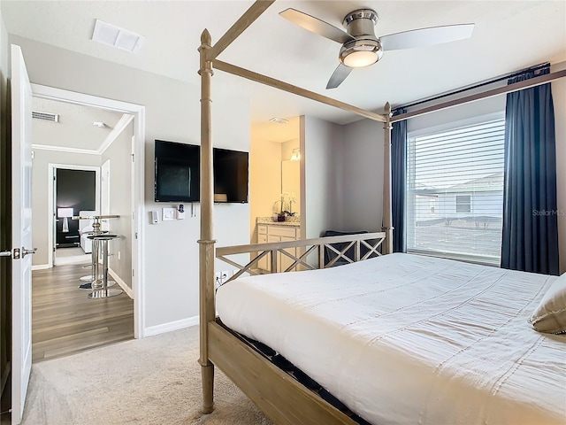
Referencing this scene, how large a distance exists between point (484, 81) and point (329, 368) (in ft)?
11.0

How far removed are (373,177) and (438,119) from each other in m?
1.08

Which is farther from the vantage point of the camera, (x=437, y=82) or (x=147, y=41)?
(x=437, y=82)

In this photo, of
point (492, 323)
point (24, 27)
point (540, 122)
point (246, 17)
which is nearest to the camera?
point (492, 323)

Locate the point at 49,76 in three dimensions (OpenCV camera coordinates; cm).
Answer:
(-185, -108, 236)

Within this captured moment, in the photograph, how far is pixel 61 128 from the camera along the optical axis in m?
4.71

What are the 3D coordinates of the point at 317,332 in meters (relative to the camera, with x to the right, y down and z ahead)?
(0.12, 0.43, 1.08)

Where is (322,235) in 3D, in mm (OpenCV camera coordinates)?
(592, 339, 4477)

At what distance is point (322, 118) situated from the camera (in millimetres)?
4387

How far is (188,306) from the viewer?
122 inches

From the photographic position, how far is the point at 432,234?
3.62 meters

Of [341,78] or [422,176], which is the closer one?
[341,78]

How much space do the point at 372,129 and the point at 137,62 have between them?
302 cm

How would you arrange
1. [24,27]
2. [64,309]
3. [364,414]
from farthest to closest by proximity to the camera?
1. [64,309]
2. [24,27]
3. [364,414]

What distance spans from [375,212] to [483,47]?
88.8 inches

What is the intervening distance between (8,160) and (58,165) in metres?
4.89

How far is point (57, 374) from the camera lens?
2.16 metres

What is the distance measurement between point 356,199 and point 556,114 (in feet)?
7.75

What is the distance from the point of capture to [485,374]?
2.52 ft

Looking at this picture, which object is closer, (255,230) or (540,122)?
(540,122)

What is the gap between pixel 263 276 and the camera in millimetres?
1767

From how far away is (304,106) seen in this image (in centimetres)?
388

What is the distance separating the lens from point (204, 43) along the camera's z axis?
5.48ft
